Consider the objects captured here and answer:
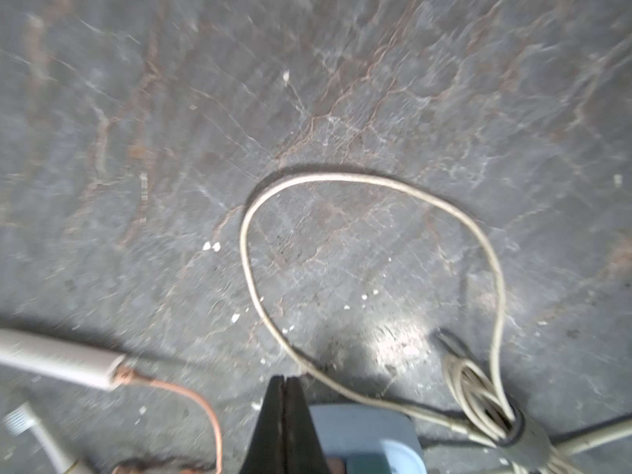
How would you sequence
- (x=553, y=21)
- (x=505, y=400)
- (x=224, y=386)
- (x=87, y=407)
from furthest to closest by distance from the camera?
(x=87, y=407) > (x=224, y=386) > (x=505, y=400) > (x=553, y=21)

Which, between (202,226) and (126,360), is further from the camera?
(126,360)

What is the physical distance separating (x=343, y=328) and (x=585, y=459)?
0.18m

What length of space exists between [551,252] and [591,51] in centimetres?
9.0

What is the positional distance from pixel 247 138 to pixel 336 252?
84 millimetres

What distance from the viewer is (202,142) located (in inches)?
6.16

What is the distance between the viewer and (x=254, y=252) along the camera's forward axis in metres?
0.17

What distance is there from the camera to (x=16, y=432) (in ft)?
0.81

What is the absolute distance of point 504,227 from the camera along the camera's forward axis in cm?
15.9

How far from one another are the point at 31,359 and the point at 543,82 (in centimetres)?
37.5

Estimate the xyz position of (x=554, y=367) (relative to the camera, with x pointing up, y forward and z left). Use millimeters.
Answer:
(-75, 179, -144)

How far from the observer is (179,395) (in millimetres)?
212

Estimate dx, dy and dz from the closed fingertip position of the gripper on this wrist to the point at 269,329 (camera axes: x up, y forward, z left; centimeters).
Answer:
(-1.1, 9.4, 2.5)

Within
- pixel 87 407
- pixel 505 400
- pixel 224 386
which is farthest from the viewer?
pixel 87 407

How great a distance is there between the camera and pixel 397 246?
16.6 cm

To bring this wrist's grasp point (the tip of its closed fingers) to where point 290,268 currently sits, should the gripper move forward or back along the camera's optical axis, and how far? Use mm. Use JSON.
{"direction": "forward", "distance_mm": 80}

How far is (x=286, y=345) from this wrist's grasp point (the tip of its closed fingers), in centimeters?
9.9

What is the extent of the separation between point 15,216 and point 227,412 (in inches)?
8.61

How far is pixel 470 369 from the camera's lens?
0.597 feet

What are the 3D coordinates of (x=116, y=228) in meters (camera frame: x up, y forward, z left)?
(0.006, 0.176, 0.144)

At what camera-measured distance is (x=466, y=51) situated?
13.8cm

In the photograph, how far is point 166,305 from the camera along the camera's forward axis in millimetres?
189

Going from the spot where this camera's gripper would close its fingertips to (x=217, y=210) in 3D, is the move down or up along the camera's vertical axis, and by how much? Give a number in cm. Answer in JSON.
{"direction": "up", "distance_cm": 6.7}

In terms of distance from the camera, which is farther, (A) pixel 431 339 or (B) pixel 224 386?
(B) pixel 224 386

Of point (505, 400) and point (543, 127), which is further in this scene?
point (505, 400)

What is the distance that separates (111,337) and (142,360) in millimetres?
31

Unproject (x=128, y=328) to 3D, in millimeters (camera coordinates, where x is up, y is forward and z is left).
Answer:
(-69, 198, 151)
